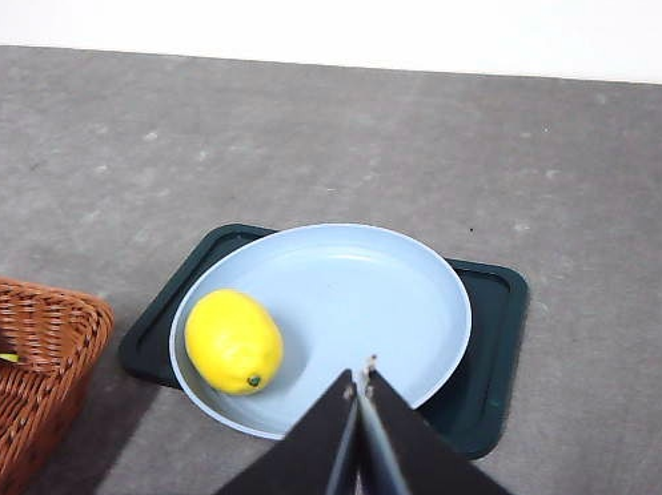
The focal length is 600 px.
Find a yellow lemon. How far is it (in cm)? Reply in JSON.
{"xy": [235, 341], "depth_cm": 35.4}
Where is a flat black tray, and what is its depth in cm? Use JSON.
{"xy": [488, 353], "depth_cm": 40.0}
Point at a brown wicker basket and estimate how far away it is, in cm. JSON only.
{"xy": [15, 393], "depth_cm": 40.3}
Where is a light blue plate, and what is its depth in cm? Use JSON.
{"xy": [362, 293], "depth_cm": 44.1}
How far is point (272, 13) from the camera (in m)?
0.756
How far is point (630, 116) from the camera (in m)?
0.621
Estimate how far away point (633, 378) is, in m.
0.383
